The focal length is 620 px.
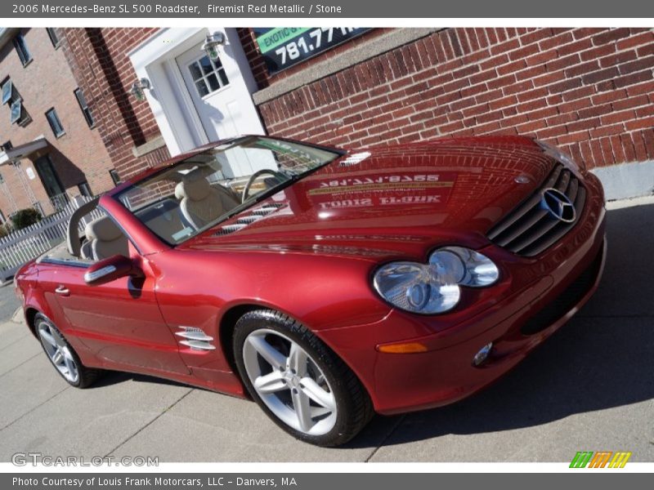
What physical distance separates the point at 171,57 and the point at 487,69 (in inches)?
194

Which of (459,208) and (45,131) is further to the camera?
(45,131)

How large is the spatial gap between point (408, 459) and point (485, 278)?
0.84 metres

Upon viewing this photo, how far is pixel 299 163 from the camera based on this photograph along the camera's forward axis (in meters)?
4.07

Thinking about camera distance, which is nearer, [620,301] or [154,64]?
[620,301]

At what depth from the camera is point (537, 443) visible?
2.40 m

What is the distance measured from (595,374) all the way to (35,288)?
3.68 m

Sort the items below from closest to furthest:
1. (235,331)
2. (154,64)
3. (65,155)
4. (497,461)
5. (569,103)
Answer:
1. (497,461)
2. (235,331)
3. (569,103)
4. (154,64)
5. (65,155)

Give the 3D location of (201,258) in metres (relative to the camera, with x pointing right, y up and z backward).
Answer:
(-0.60, -0.06, -2.98)

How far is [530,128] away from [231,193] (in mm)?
2932

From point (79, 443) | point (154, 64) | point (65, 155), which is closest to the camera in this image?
point (79, 443)

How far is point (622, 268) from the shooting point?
3541 millimetres

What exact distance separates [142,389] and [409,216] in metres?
2.68

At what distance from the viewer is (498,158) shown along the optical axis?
325 cm

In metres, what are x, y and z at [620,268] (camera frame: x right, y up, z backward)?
(1.68, -0.13, -3.55)

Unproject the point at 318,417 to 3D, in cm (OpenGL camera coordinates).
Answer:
(-4, -80, -287)

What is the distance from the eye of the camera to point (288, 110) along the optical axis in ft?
23.4

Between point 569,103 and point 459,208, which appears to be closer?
point 459,208

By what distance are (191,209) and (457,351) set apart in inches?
75.8

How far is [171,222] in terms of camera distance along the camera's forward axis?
136 inches

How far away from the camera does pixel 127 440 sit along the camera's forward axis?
12.1 ft

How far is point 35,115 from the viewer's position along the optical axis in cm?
2556

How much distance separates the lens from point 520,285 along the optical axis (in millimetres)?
2414
